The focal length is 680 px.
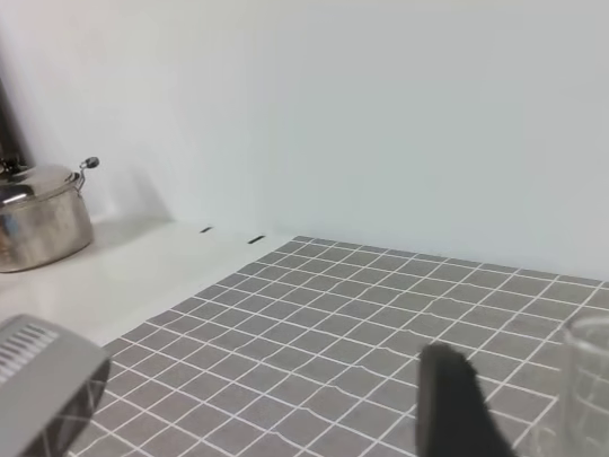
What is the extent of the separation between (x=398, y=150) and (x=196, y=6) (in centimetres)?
39.1

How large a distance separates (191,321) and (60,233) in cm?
45.9

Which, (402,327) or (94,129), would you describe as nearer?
(402,327)

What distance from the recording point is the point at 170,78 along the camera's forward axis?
3.711ft

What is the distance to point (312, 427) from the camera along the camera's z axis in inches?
23.07

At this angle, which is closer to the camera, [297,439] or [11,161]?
[297,439]

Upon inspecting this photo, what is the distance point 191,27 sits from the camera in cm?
104.5

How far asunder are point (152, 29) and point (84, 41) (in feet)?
0.72

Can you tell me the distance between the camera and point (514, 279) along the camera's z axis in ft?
2.57

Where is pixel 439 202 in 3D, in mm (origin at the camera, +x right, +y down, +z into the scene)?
(166, -32, 851)

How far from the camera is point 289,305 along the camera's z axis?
0.83 metres

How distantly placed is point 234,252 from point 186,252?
0.09 m

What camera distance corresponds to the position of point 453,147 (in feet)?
2.64

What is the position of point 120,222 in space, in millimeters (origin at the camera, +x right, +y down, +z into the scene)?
(-360, -11, 1336)

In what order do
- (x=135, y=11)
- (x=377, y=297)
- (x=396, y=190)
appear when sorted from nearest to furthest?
(x=377, y=297)
(x=396, y=190)
(x=135, y=11)

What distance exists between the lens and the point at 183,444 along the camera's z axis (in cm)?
59.6

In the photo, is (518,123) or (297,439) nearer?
(297,439)

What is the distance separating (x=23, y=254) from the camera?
3.810 feet

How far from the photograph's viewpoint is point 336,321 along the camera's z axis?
765 mm

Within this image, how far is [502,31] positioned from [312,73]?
277 mm

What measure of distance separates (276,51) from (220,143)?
221 millimetres

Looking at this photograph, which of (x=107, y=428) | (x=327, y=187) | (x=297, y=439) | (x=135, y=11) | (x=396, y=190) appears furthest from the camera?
(x=135, y=11)

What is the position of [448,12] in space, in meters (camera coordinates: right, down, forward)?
(0.153, -0.229, 0.744)
